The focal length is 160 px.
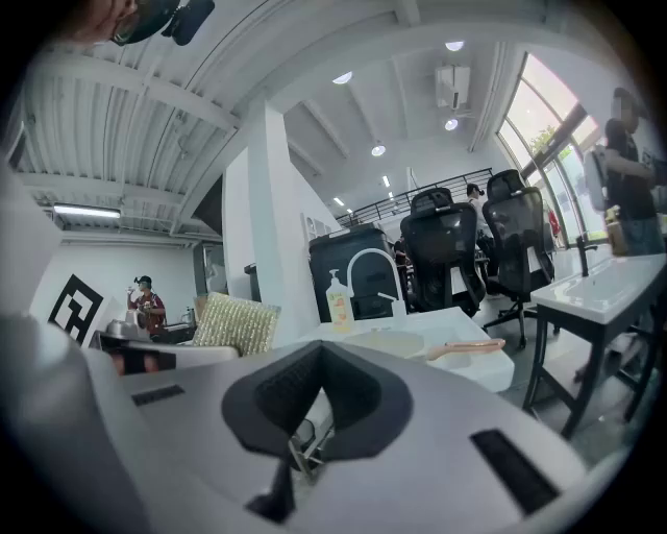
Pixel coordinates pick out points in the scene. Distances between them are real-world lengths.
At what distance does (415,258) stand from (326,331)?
69.2cm

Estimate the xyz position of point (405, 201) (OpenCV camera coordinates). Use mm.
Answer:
(2859, -2335, 5138)

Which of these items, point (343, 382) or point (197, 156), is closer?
point (343, 382)

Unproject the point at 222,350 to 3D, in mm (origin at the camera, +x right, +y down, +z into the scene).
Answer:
(-104, 84, 129)

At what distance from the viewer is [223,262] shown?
2.17 metres

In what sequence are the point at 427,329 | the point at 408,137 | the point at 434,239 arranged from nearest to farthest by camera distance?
the point at 427,329
the point at 434,239
the point at 408,137

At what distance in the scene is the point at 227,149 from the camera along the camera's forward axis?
4.311ft

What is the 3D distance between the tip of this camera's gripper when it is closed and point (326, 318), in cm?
91.0

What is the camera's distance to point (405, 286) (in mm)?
1141

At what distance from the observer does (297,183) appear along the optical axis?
280.1 centimetres

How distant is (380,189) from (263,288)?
19.576ft

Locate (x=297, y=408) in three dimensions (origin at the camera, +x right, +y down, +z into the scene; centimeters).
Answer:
(-1.9, 9.0, 7.8)

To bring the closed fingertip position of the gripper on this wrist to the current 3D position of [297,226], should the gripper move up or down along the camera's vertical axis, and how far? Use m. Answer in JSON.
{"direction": "up", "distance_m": 0.295}

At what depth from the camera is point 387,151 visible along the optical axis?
470.6cm

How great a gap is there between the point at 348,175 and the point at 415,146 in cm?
268.5

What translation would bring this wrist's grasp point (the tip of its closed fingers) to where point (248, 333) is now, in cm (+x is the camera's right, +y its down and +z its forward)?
(-8.0, 2.1, 5.0)

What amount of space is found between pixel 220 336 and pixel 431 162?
6.79 metres

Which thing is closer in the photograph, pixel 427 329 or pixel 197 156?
pixel 427 329

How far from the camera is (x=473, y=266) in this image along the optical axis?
801 millimetres

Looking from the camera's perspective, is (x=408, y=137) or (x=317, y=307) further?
(x=408, y=137)

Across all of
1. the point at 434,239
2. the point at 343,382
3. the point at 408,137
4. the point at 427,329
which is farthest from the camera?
the point at 408,137

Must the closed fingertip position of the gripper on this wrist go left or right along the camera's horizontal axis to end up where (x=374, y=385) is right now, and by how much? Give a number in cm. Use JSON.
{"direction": "right", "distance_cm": 2.9}

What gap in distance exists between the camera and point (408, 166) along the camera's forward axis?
471.9 centimetres

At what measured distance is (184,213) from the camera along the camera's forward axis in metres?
2.10

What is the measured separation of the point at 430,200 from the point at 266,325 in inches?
42.26

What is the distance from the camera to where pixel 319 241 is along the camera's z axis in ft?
3.15

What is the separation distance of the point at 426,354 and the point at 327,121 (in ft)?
18.60
